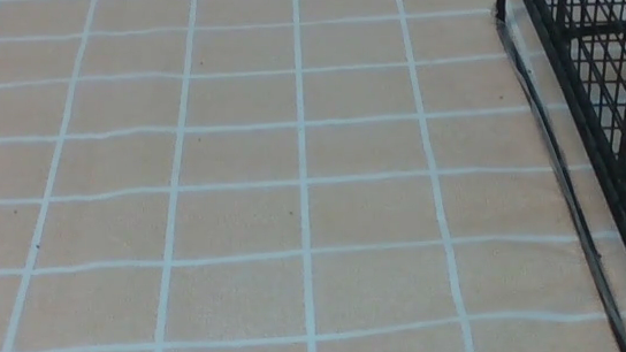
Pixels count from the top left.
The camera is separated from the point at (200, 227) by 14 inches.
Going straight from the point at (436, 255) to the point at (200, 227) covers 3 inches.
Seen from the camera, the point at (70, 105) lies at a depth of 17 inches.
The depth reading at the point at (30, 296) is 14 inches.
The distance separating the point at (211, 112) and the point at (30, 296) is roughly 5 inches.
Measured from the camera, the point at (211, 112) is 17 inches away.
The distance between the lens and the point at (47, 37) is 19 inches.
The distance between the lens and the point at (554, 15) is 16 inches.
